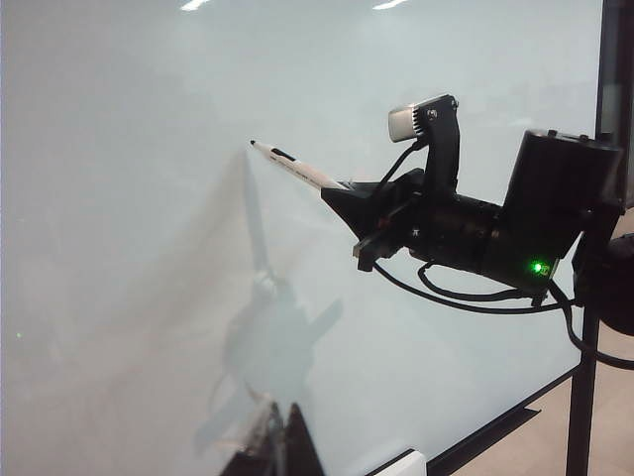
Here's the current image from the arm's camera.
- sideways alignment to the whiteboard at (179, 277): Left 0.14 metres.
- tool tip to the whiteboard at (179, 277) along axis: 0.32 metres.
- range to the slim white plastic marker pen at (318, 178) from gripper tips: 0.34 metres.
